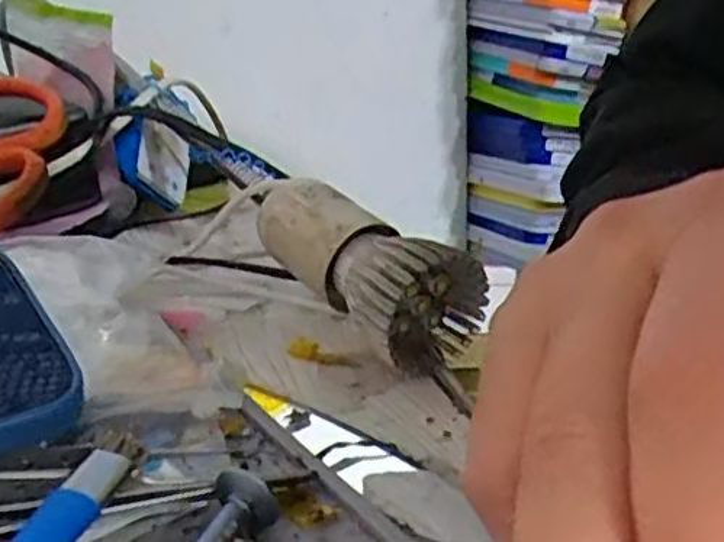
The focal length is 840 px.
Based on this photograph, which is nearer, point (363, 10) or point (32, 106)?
point (32, 106)

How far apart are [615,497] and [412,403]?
0.158 m

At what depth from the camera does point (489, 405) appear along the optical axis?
152 millimetres

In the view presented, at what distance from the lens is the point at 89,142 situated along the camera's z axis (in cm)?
38.6

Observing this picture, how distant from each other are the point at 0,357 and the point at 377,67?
2.575 ft

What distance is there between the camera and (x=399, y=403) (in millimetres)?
275

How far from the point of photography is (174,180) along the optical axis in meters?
0.450

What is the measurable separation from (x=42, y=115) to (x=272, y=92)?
0.467m

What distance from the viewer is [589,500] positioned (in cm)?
12.0

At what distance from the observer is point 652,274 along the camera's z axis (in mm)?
140

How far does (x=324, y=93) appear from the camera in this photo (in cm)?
92.2

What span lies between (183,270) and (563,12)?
696 mm

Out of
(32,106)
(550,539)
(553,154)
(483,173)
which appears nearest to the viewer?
(550,539)

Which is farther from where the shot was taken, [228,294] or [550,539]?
[228,294]

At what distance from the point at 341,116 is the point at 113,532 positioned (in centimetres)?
79.8

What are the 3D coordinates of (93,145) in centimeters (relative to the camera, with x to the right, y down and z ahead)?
(-12.3, -5.8, 39.0)

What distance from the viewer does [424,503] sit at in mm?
223

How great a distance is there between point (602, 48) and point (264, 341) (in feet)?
2.368

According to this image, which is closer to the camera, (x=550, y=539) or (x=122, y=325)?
(x=550, y=539)

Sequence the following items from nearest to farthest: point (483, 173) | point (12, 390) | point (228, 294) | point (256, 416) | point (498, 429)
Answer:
point (498, 429) → point (256, 416) → point (12, 390) → point (228, 294) → point (483, 173)

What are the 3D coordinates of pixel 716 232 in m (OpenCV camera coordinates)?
(0.057, -0.006, 0.135)

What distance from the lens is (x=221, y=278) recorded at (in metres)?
0.342

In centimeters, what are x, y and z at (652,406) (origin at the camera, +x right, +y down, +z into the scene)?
(4.1, 1.9, 11.9)
